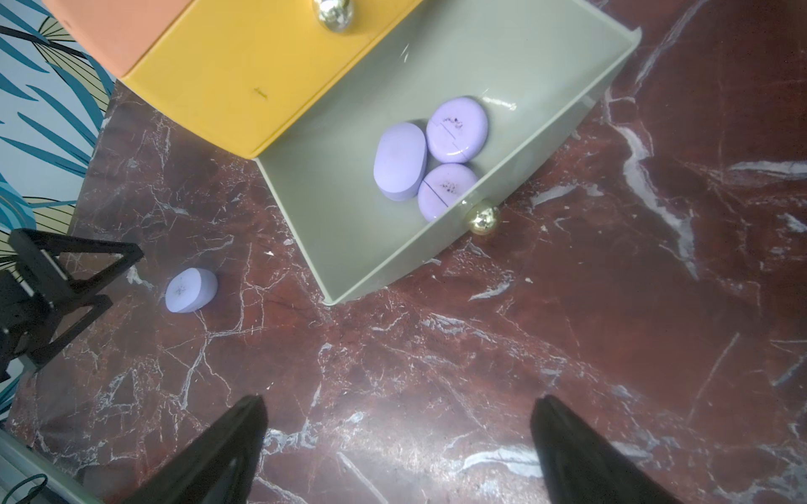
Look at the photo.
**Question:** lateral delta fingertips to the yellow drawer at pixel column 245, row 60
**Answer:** Close to 3.4 inches to the left.

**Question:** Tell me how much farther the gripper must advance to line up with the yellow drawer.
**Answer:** It's 4.9 inches.

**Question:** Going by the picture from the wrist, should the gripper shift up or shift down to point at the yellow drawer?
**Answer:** Looks like up.

